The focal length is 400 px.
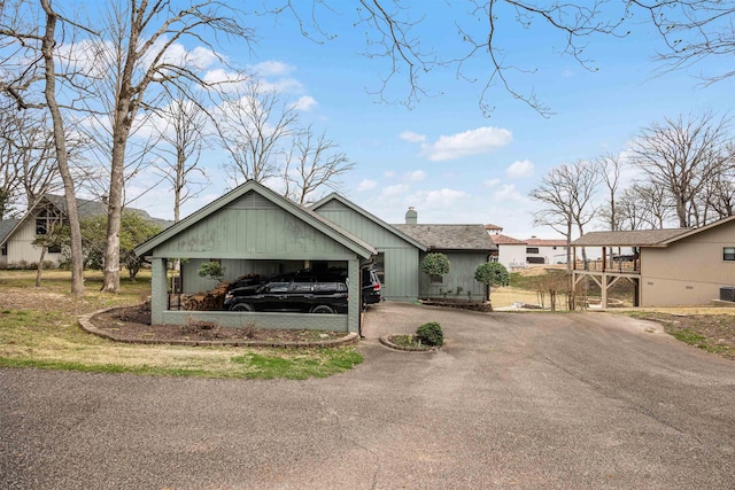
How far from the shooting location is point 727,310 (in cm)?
1783

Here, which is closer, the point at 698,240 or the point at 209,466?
the point at 209,466

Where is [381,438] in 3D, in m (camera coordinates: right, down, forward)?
(0.17, 2.24, 4.62)

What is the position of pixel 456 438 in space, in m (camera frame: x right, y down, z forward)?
(1.04, 2.27, 4.67)

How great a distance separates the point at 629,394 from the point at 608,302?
97.2 feet

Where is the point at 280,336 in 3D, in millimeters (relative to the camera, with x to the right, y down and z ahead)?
(-2105, 2230, 9703)

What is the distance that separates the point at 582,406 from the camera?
5957mm

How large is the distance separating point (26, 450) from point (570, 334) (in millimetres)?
12906

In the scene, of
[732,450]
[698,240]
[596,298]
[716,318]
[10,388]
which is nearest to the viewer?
[732,450]

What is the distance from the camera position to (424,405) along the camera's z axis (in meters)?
5.77

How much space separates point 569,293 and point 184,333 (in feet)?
64.8

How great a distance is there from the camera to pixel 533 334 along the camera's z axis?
40.1 ft

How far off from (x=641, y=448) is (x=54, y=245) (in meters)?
28.4

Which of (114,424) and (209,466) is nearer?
(209,466)

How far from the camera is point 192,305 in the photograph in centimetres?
1224

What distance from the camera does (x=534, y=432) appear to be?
4938 mm

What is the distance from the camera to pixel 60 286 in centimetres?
2092

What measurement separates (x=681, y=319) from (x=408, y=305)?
34.5 ft

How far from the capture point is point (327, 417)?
5.18m

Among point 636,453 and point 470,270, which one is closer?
point 636,453

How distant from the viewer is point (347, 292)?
1158 cm

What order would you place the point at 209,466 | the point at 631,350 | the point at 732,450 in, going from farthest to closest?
the point at 631,350, the point at 732,450, the point at 209,466

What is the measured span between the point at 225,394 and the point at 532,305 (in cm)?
2521
